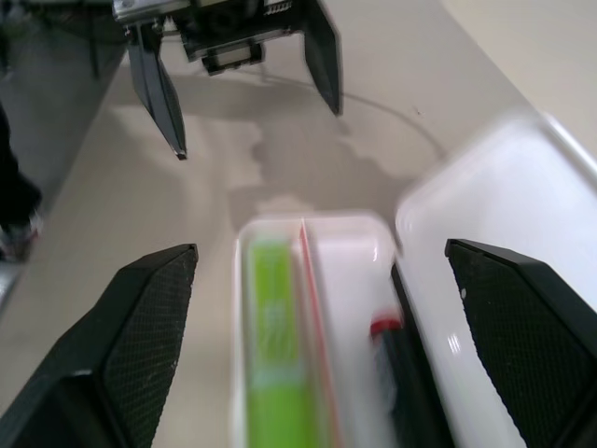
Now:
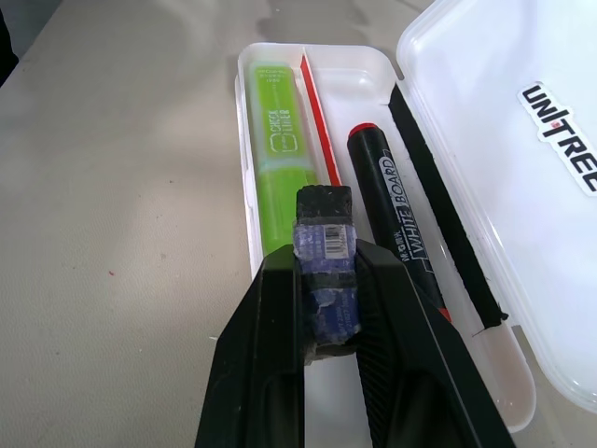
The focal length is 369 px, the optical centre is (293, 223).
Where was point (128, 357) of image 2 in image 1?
out of view
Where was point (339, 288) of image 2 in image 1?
out of view
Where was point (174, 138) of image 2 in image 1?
hidden
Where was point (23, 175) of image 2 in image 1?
[38, 347]
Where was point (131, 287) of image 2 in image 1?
out of view
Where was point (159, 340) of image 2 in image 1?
out of view
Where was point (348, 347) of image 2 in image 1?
on the gripper
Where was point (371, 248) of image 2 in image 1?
on the gripper
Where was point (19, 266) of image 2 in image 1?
out of view
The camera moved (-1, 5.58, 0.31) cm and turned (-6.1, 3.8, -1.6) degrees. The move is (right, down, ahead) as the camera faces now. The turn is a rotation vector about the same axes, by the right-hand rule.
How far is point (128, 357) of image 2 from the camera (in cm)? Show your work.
In image 1: out of view, so can't triangulate
Estimated depth ≈ 12.1 cm
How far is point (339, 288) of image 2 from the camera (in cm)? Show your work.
In image 1: out of view, so can't triangulate
Estimated depth ≈ 8.0 cm
